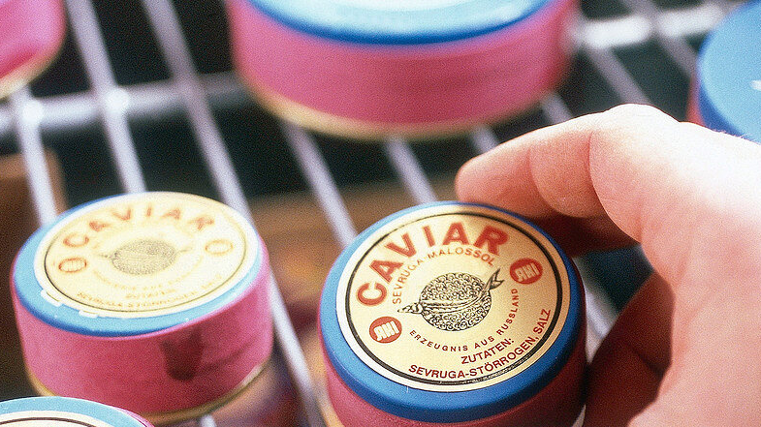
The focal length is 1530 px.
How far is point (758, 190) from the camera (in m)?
0.312
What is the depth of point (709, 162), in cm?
32.0
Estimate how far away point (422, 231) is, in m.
0.373
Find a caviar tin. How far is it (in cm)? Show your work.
Location: (453, 328)
Opposite edges: (323, 341), (583, 313)
Size in pixels = sqrt((583 - 323)^2 + (341 - 313)^2) = 262 px
Physical size ≈ 6.0 cm
Depth = focal length * physical size / size in pixels = 1530 * 6.0 / 262 = 35.0 cm
